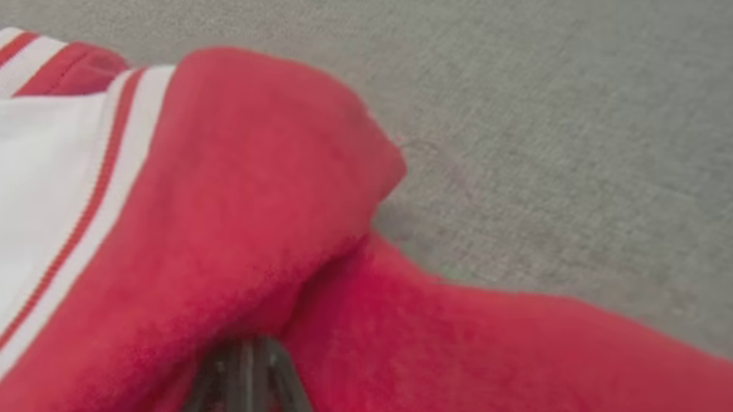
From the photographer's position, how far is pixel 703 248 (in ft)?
0.39

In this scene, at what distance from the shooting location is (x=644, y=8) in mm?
167

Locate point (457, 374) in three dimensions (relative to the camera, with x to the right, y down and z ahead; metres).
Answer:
(0.014, 0.026, 0.098)

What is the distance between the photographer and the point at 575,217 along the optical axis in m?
0.13

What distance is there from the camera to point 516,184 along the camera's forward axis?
0.14m

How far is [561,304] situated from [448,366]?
0.02 m

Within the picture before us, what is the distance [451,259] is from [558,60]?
61mm

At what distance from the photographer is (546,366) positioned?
9.6 centimetres

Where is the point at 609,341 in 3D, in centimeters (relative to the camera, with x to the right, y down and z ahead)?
(3.5, 2.0, 9.8)

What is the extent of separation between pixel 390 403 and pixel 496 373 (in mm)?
16

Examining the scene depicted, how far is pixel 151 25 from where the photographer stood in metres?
0.22

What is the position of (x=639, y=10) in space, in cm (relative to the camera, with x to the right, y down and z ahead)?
(6.2, -4.4, 16.6)

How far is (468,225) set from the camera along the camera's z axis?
0.13 metres

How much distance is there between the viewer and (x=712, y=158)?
0.13 m

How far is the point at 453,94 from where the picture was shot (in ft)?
0.52
